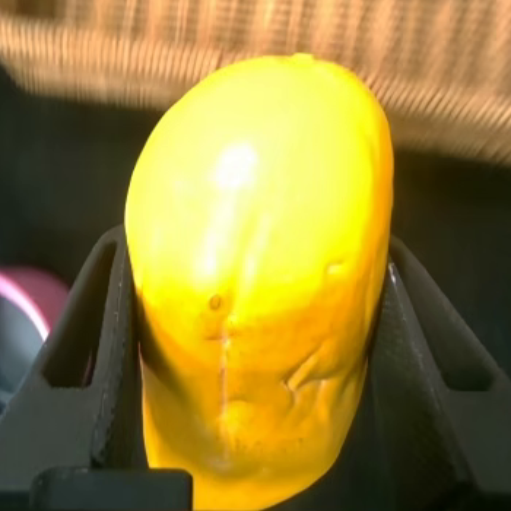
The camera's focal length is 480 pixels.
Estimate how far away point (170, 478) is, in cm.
7.2
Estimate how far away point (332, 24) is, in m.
0.234
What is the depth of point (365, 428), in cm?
24.8
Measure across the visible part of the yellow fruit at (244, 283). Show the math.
Real span ≈ 5.6 cm
Opposite edges: (136, 283), (381, 283)
Span in pixels = 381 - 136 = 245 px
